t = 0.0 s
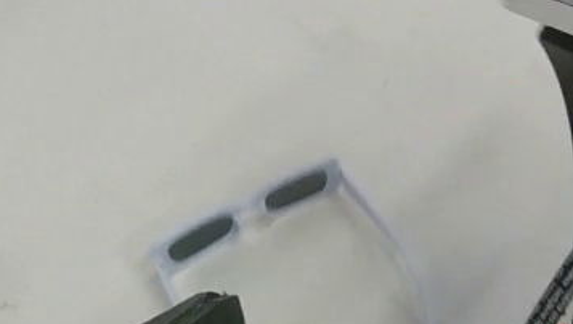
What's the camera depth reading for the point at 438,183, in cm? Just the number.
53
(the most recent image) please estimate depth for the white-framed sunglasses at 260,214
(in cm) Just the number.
52
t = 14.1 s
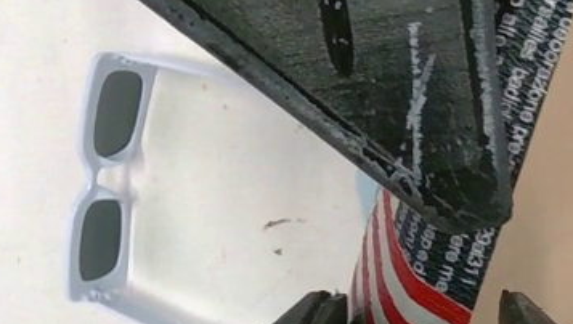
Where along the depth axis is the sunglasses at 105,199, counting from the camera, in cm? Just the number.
42
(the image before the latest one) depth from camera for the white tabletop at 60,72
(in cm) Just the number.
61
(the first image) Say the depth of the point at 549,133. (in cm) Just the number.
54
